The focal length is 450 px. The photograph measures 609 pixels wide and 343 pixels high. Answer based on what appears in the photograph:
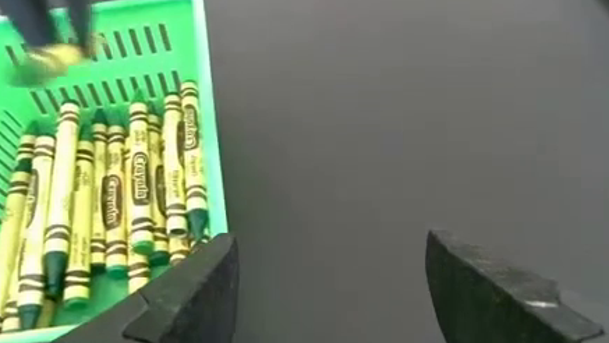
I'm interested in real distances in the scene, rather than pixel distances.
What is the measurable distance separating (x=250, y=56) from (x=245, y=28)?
0.027 metres

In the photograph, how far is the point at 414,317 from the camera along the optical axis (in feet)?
0.580

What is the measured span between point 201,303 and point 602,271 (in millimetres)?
179

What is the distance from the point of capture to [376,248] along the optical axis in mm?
194

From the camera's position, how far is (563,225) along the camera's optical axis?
7.86 inches

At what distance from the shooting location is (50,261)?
0.169 meters

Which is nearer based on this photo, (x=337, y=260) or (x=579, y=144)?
(x=337, y=260)

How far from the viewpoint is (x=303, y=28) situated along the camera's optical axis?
282 mm

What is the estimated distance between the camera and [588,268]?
188mm

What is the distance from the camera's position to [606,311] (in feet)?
0.219

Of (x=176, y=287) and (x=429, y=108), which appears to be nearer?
(x=176, y=287)

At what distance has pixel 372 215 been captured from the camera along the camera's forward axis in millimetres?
204

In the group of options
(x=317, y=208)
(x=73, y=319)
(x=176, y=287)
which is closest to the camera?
(x=176, y=287)

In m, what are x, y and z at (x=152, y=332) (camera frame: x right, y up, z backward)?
(-0.021, -0.022, -0.061)

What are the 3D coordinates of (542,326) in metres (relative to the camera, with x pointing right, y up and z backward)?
(0.033, -0.022, -0.064)

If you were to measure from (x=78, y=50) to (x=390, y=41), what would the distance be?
0.178 metres

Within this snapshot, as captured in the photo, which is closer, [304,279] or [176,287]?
[176,287]

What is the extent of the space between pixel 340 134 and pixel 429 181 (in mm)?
50

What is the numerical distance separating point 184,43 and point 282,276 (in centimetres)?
11.7

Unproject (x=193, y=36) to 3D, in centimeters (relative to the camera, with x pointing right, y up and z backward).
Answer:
(-5.2, 6.3, -21.2)

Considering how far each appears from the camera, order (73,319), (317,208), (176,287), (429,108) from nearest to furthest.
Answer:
(176,287)
(73,319)
(317,208)
(429,108)

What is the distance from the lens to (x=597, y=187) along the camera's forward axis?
0.211 metres

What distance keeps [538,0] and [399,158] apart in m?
0.163
